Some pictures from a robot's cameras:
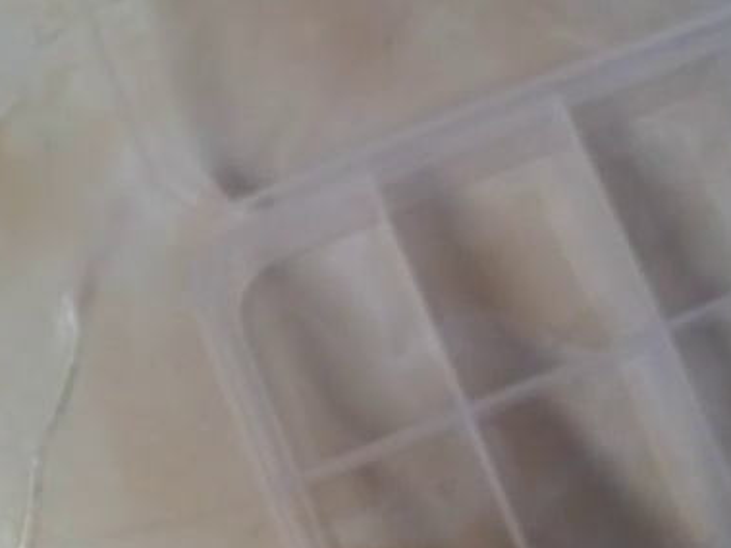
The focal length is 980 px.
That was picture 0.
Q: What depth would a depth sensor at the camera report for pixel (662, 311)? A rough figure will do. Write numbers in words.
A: Thirteen centimetres.
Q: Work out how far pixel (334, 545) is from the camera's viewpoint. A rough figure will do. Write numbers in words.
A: Thirteen centimetres.
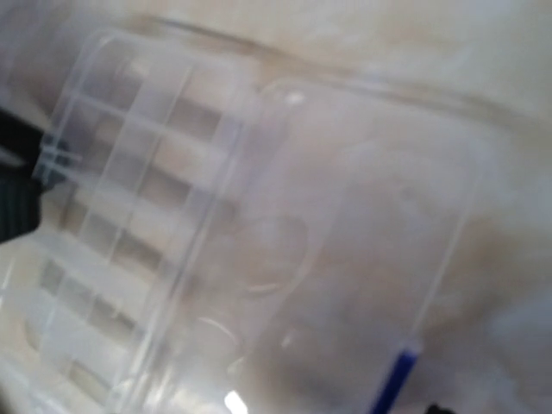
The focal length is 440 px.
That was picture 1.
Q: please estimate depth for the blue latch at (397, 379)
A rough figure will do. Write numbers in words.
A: Twelve centimetres.
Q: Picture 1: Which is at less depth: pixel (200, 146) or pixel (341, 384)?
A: Pixel (341, 384).
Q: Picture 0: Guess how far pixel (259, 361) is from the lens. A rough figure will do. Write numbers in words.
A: Fourteen centimetres.
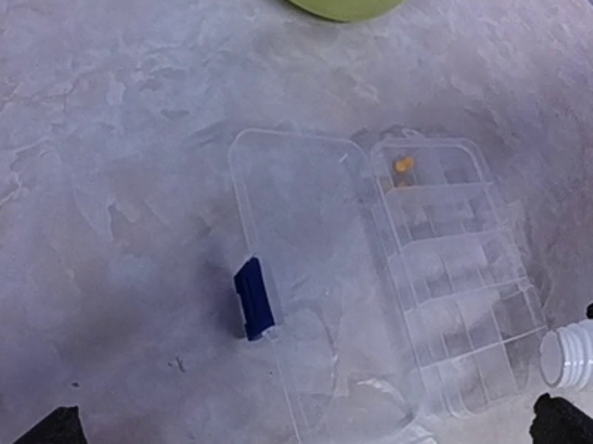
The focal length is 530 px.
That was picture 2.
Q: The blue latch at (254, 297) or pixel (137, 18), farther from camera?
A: Pixel (137, 18).
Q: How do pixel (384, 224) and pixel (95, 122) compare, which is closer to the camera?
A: Pixel (95, 122).
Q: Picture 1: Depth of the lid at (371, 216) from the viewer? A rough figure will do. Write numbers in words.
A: Twelve centimetres.
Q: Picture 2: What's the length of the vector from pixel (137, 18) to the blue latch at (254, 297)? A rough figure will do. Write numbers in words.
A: Fifteen centimetres.
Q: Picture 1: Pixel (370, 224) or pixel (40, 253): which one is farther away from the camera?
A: Pixel (40, 253).
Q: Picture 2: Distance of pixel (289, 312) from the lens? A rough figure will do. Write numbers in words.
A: Twenty centimetres.
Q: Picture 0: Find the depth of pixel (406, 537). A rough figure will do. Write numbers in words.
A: Thirteen centimetres.
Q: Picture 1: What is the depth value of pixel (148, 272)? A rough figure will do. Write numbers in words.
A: Fifteen centimetres.
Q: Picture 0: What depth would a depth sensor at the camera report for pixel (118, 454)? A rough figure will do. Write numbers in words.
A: Thirteen centimetres.
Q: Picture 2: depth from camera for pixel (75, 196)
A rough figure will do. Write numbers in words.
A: Nineteen centimetres.
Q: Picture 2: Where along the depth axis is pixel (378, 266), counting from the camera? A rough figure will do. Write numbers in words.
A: Twenty-two centimetres.
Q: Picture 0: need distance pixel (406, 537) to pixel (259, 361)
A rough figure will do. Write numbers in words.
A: Three centimetres.
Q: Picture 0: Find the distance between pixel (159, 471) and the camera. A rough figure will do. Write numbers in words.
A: Thirteen centimetres.
